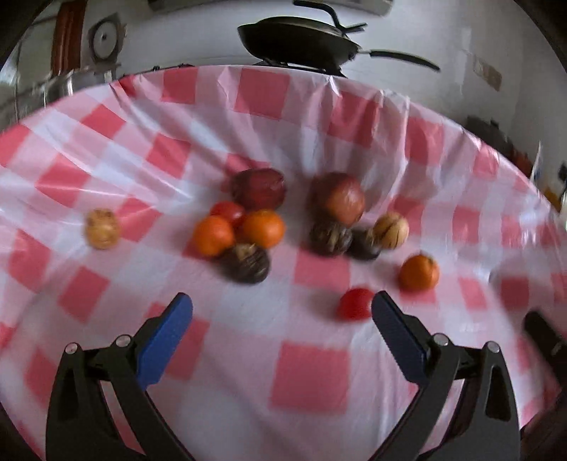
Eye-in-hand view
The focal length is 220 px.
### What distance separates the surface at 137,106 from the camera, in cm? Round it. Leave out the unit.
22

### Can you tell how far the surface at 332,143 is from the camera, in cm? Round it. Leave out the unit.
23

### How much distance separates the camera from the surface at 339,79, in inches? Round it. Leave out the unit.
7

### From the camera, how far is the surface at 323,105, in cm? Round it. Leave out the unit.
20

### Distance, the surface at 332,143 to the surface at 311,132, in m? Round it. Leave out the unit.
0.03

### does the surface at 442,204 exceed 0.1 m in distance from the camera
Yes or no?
yes

